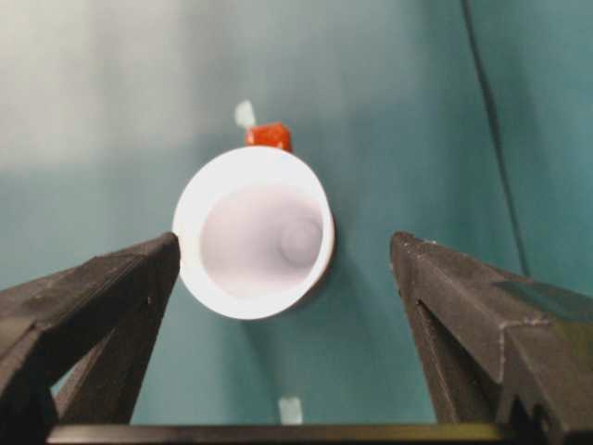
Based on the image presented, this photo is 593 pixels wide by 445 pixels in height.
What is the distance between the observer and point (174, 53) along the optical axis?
1.249 ft

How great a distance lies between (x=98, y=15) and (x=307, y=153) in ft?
0.565

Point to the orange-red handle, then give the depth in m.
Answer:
(268, 137), 0.306 m

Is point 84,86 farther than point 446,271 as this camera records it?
Yes

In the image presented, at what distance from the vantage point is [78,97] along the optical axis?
0.378 metres

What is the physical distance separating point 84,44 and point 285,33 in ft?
0.442

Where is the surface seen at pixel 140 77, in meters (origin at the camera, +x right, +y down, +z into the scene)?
(-0.110, -0.113, 0.379)

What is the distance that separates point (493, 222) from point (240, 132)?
16.7cm

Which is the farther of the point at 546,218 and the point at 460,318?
the point at 546,218

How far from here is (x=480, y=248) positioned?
1.153 ft

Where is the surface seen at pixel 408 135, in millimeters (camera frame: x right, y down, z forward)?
(63, -72, 365)

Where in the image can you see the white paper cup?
(252, 231)

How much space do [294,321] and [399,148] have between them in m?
0.126

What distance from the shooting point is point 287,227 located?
344 mm

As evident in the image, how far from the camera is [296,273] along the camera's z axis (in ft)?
1.089

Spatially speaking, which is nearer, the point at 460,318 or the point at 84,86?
the point at 460,318

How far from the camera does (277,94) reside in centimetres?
37.3

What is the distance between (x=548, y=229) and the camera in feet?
1.156

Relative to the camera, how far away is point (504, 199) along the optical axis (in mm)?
356
